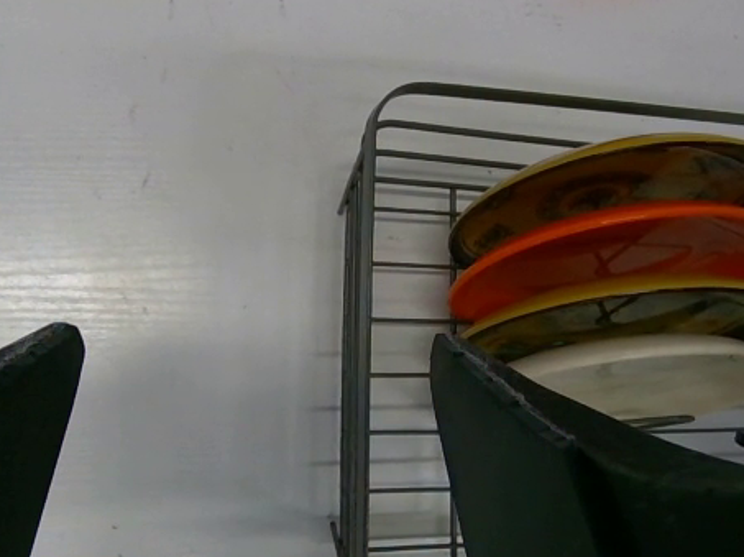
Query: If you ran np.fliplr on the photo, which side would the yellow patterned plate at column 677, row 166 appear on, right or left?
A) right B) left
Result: B
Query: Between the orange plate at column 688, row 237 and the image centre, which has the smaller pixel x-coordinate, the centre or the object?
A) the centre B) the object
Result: A
